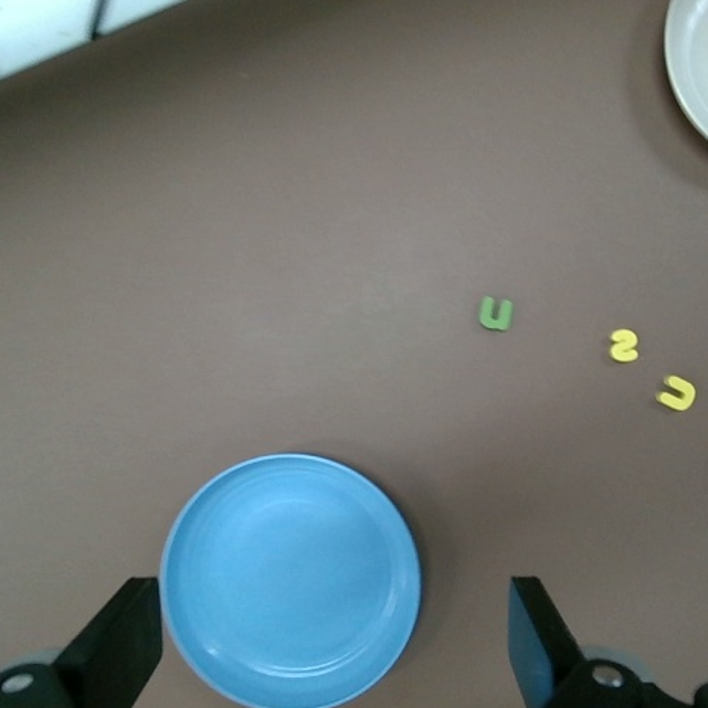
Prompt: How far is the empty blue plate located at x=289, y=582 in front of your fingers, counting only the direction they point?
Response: 29.1cm

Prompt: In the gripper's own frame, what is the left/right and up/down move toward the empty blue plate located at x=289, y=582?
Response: 5.7cm left / 13.5cm down

